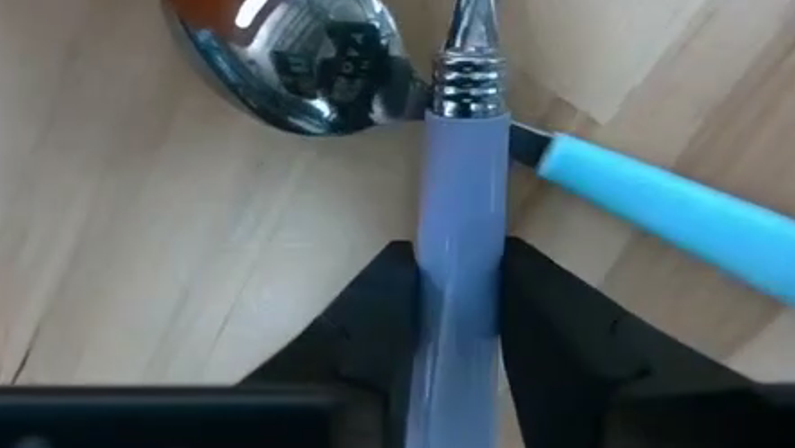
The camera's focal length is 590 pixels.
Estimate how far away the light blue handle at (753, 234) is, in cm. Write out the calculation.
Physical size ≈ 1.3 cm
Opposite edges: (736, 277), (765, 209)
Size in the image = √((765 − 736)² + (277 − 209)²) = 74 px
Depth = focal length × physical size ÷ size in the image = 590 × 1.3 ÷ 74 = 10.4 cm
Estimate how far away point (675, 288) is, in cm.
11.6
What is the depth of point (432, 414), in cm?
9.8
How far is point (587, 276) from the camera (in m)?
0.116
